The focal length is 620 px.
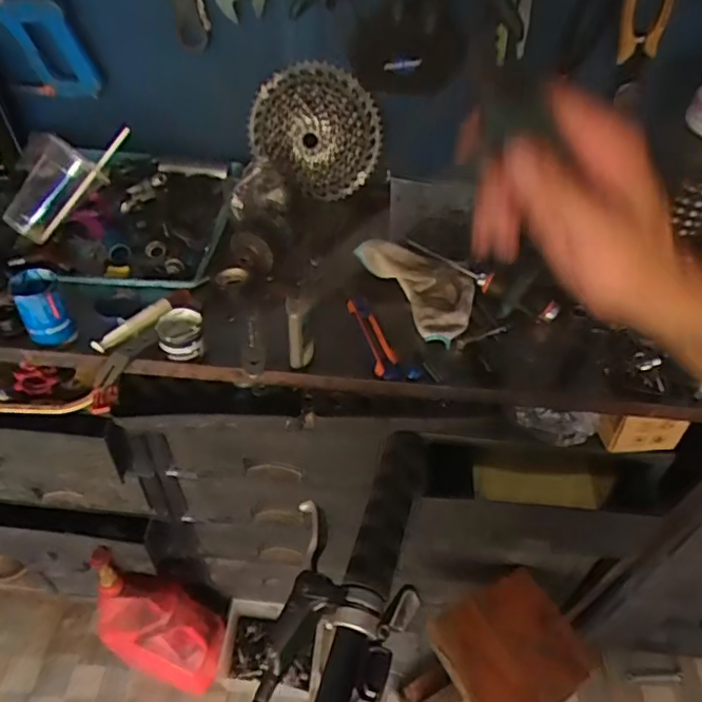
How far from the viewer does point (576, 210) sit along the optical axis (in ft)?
0.988

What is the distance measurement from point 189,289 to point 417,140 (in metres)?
0.445

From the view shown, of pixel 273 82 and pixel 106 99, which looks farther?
pixel 106 99

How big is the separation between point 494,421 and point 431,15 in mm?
476

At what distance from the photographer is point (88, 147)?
93.9 cm

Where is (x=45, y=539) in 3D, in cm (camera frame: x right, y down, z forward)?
(-52.8, 32.6, 107.9)

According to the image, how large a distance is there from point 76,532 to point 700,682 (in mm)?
1353

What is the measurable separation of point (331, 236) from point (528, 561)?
2.191 ft

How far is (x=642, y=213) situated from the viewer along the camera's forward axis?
12.31 inches

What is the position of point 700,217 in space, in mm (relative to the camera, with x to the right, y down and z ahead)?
(499, -191, 890)

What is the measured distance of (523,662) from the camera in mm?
1009

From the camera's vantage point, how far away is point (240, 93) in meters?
0.854

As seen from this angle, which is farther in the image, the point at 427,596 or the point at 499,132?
the point at 427,596

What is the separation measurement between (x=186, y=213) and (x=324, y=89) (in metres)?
0.257

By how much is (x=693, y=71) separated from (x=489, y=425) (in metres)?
0.605

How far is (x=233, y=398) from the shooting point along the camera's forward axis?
0.842m

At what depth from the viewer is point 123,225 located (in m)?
0.863

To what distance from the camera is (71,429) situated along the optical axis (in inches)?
32.07

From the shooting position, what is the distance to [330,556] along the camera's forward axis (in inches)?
43.83

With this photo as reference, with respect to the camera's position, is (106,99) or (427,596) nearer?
(106,99)

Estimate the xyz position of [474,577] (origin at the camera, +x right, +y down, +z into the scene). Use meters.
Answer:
(0.232, 0.423, 1.166)

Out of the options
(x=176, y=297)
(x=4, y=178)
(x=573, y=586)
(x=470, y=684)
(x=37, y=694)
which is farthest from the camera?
(x=37, y=694)

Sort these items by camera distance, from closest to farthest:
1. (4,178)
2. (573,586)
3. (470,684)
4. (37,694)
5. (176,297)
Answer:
(176,297)
(4,178)
(470,684)
(573,586)
(37,694)
